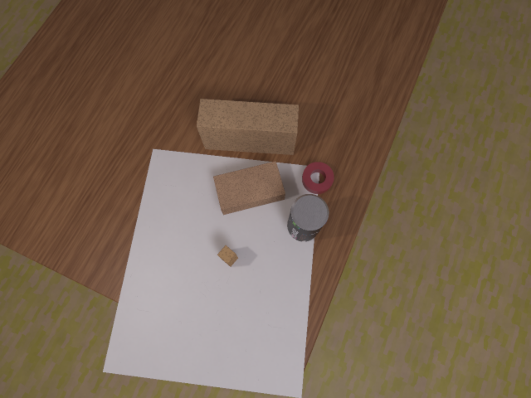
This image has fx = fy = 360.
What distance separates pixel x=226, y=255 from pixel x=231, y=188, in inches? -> 5.4 inches
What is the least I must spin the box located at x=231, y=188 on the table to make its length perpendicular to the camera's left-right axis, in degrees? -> 76°
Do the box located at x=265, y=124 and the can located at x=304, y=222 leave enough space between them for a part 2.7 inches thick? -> yes
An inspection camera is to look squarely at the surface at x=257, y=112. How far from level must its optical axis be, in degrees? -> 90°
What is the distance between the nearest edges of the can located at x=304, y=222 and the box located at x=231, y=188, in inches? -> 1.4 inches
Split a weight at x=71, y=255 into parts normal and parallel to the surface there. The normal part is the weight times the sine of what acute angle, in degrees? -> 90°
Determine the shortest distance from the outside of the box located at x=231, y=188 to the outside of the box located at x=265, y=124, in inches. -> 1.3 inches
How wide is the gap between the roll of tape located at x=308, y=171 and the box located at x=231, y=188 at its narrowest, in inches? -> 1.8 inches
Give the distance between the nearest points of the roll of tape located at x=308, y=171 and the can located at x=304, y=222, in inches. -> 1.6 inches
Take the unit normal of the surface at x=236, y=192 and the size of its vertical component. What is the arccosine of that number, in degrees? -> 0°
